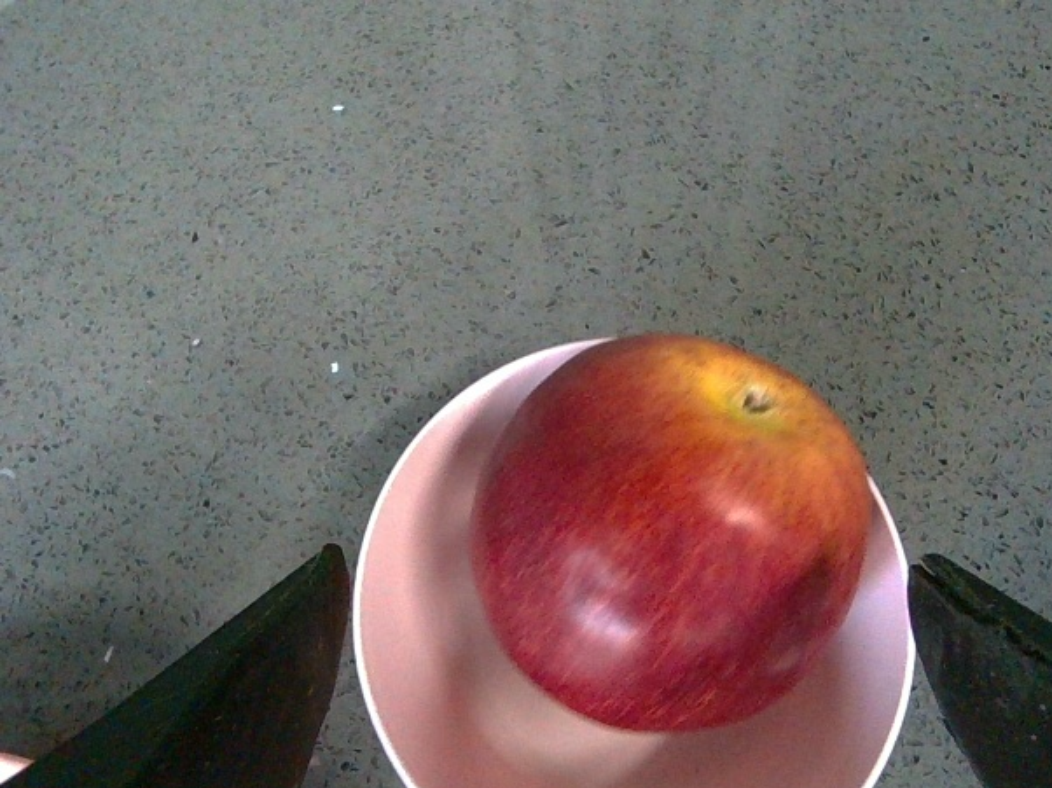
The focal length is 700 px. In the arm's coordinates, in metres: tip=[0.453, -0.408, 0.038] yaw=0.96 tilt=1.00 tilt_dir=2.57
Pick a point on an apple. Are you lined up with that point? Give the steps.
Apple: at (675, 530)
Spot straight below the gripper: (616, 595)
Error right in the image ≈ 0.010 m
Error up in the image ≈ 0.009 m
Image right, in the arm's axes = (cos(yaw), sin(yaw)) = (cos(0.96), sin(0.96)) = (0.574, 0.819)
Image up, in the arm's axes = (-sin(yaw), cos(yaw)) = (-0.819, 0.574)
Move = error right * image right + error up * image up = 0.010 * (0.574, 0.819) + 0.009 * (-0.819, 0.574) = (-0.002, 0.013) m
Target = tip + move = (0.453, -0.408) + (-0.002, 0.013) = (0.451, -0.395) m
Distance to move = sqrt((-0.002)^2 + 0.013^2) = 0.013 m
Lined up (within 0.02 m)? 0.013 < 0.02, so yes
